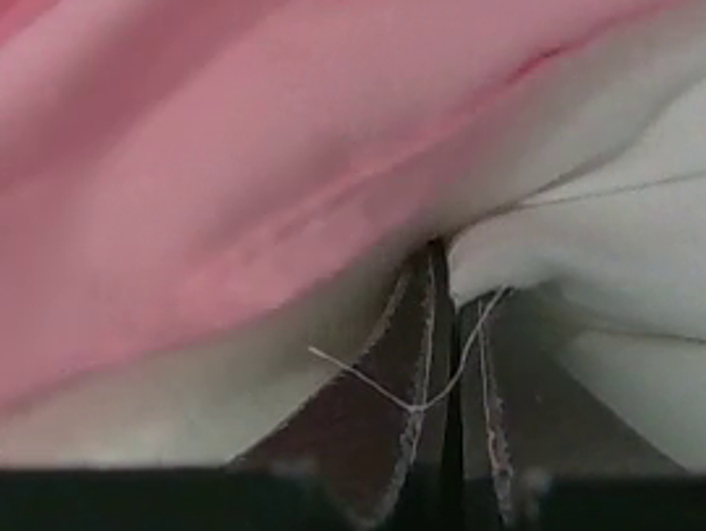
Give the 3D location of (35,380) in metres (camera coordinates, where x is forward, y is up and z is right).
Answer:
(0.148, -0.015, -0.043)

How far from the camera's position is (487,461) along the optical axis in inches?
3.17

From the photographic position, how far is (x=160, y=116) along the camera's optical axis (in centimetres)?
14.7

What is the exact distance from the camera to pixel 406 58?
135 millimetres

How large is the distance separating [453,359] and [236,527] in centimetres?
7.3

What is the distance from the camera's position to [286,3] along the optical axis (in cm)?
14.3

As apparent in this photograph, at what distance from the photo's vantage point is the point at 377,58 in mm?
137

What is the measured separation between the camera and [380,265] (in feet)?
0.46

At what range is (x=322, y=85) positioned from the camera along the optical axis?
5.45 inches

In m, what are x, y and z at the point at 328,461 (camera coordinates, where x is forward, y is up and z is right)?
(0.082, -0.015, -0.002)

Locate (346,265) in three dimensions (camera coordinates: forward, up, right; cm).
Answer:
(13.8, 0.0, -0.1)

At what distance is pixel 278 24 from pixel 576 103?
4.3cm

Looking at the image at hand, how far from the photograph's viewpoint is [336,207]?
0.455ft

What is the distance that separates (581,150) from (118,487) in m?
0.11

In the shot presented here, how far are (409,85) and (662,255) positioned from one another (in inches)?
1.59

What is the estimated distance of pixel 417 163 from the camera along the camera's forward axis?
0.445ft
